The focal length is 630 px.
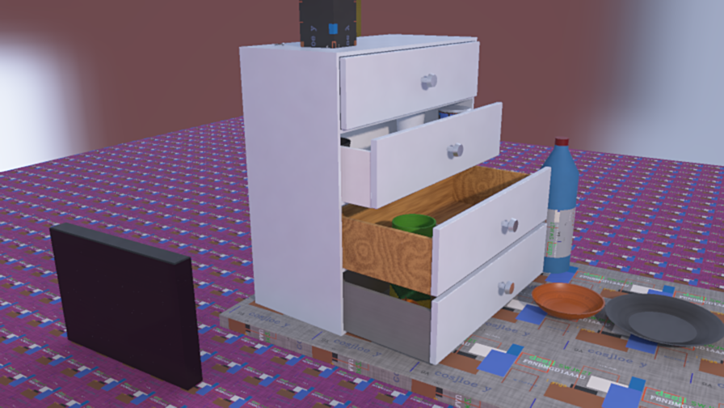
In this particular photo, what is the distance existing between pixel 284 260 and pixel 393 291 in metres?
0.238

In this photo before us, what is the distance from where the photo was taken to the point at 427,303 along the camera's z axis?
126.1 centimetres

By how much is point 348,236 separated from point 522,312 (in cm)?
41.4

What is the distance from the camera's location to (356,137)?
139.0 centimetres

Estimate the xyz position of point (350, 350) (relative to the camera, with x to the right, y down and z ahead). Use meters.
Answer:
(-0.021, 0.266, 1.151)

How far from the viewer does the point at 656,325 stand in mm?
1222

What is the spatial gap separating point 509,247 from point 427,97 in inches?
13.60

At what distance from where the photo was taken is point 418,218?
47.86 inches

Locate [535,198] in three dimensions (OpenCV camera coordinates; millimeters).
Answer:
(367, -11, 1334)

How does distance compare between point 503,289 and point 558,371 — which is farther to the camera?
point 503,289

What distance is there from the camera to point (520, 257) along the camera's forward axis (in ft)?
4.337

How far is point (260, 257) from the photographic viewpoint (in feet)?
4.212

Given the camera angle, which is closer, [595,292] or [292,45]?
[292,45]

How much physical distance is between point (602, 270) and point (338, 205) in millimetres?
721

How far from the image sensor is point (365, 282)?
1.294 m

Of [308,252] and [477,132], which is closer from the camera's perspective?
[308,252]

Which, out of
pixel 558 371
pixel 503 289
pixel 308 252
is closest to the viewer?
pixel 558 371

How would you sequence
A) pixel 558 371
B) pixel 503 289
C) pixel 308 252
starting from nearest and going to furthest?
pixel 558 371 → pixel 308 252 → pixel 503 289

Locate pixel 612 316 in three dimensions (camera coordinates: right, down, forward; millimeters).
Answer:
(489, 220, 1227)

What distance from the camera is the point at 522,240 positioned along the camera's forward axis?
1.319m

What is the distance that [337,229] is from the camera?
1135 millimetres

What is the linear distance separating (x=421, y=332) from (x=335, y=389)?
121.5 cm

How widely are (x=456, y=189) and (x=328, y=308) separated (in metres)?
0.495
